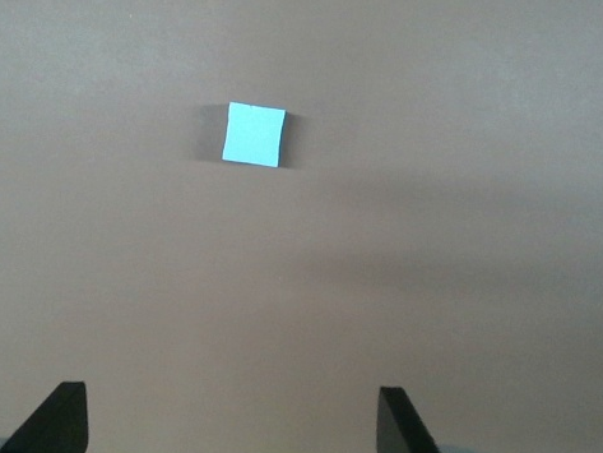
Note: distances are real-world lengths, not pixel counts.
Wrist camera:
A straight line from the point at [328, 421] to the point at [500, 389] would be 23 centimetres long.
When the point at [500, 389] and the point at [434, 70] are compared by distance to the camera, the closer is the point at [434, 70].
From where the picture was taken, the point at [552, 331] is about 65 centimetres away.
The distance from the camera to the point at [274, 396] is 64 centimetres.
